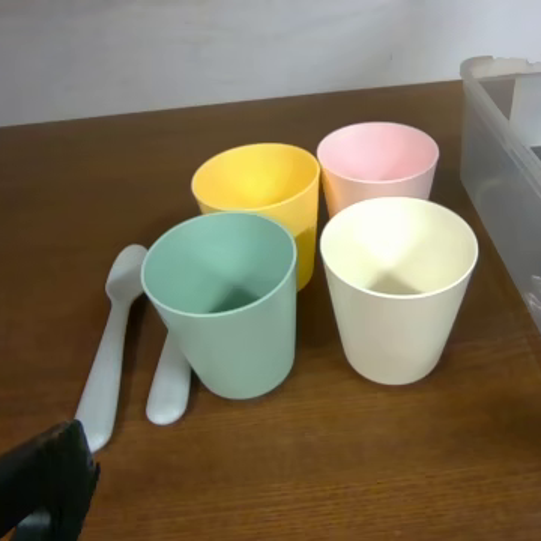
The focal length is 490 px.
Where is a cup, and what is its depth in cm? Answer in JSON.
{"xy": [397, 245], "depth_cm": 27.7}
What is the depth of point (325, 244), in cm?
24.1
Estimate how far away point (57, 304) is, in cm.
34.3
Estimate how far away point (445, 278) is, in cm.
26.1
